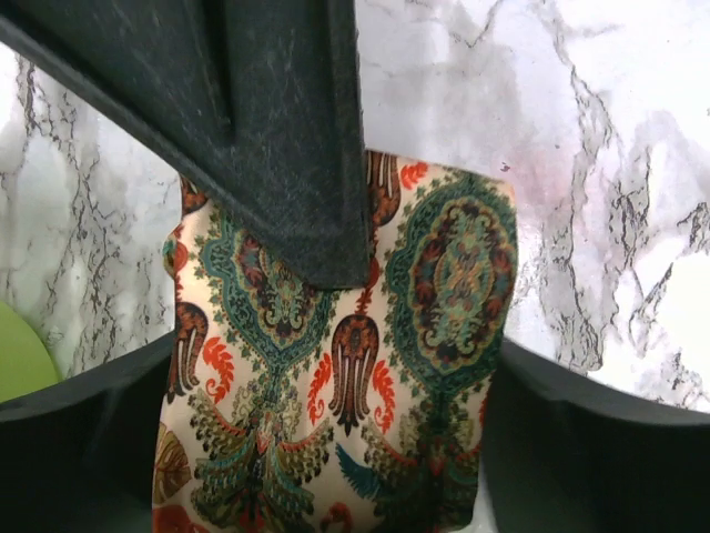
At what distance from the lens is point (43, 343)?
160 mm

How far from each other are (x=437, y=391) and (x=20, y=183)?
0.624ft

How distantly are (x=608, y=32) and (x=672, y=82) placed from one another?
3.1 centimetres

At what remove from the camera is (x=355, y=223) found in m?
0.083

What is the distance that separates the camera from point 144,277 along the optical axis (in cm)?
16.7

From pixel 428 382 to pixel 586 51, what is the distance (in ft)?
0.497

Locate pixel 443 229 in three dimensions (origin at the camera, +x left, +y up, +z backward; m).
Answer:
(-0.017, 0.009, -0.087)

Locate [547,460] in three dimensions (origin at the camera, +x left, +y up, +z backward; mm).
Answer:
(-34, -34, -78)

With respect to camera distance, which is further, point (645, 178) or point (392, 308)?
point (645, 178)

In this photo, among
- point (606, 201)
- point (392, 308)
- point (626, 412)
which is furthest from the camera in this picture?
point (606, 201)

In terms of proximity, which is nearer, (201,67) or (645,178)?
(201,67)

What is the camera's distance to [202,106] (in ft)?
0.245

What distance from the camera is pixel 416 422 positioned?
0.289ft

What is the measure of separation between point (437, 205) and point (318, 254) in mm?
26

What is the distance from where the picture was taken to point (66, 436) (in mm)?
68

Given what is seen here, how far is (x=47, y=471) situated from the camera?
0.064 metres

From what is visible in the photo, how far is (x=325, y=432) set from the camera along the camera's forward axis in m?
0.089

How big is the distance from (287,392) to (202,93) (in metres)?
0.059

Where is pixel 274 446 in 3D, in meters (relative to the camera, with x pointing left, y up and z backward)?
(0.017, -0.036, -0.089)

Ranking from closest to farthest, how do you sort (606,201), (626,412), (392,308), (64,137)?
(626,412) < (392,308) < (606,201) < (64,137)

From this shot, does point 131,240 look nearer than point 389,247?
No

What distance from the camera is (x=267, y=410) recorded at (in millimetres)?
90

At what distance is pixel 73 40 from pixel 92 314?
0.125m
